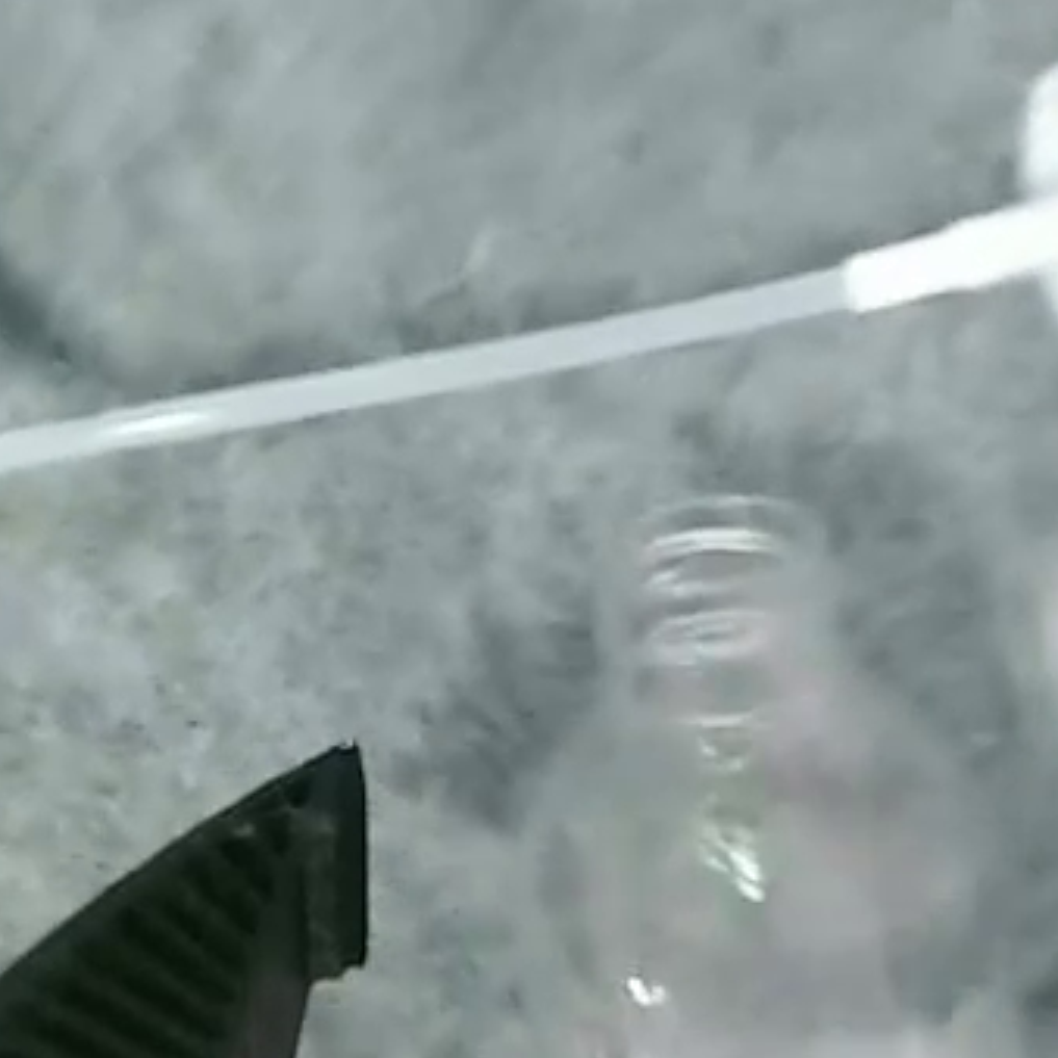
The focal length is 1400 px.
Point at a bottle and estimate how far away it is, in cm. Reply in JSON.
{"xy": [797, 1037], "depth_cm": 14.8}
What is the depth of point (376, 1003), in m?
0.15
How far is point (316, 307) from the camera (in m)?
0.12
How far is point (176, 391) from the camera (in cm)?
12.3
